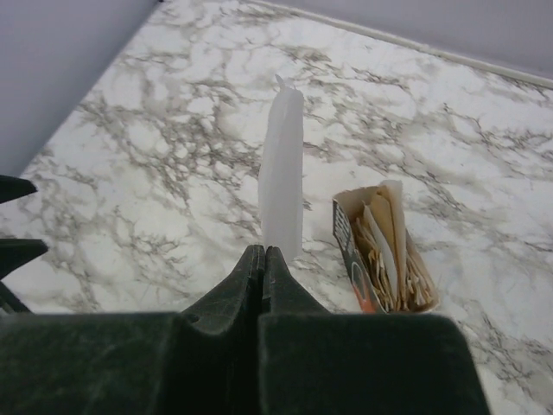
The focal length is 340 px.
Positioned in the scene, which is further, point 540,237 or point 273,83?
point 273,83

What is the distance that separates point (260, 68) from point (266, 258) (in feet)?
1.88

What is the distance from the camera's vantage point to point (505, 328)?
40.2cm

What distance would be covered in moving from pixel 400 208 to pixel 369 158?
0.22 m

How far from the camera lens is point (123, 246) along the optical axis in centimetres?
56.0

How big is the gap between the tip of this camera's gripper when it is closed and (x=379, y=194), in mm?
210

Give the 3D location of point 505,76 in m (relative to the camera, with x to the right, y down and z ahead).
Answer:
(0.346, -0.204, 0.512)

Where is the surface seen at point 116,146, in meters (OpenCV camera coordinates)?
(-0.309, -0.120, 0.639)

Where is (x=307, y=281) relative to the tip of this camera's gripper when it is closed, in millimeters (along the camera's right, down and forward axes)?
(45, 80, 325)

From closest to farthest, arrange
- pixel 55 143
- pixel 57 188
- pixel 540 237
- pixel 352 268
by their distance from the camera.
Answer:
pixel 352 268 → pixel 540 237 → pixel 57 188 → pixel 55 143

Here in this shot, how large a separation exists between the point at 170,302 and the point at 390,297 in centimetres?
33.3

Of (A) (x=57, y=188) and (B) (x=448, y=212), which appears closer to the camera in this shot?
(B) (x=448, y=212)

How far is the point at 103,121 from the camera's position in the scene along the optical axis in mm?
669

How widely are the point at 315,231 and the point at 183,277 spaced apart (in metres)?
0.21

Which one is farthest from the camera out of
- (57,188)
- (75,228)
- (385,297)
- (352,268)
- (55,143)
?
(55,143)

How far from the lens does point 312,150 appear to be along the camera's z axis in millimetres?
542

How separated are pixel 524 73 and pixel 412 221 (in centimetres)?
29.4

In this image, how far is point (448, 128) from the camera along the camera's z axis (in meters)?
0.50

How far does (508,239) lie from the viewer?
0.43 meters

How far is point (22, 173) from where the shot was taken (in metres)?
0.70

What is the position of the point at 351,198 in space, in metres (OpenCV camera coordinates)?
(0.077, -0.012, 0.364)

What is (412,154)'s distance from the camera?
1.648ft

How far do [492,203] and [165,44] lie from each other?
67.5 cm

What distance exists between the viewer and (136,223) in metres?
0.57

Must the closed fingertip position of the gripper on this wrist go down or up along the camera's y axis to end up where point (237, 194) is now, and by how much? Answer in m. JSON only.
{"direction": "up", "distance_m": 0.045}

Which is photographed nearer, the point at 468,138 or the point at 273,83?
the point at 468,138

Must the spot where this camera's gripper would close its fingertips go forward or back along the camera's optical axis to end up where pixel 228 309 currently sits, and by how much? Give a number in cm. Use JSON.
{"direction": "back", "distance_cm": 7.0}
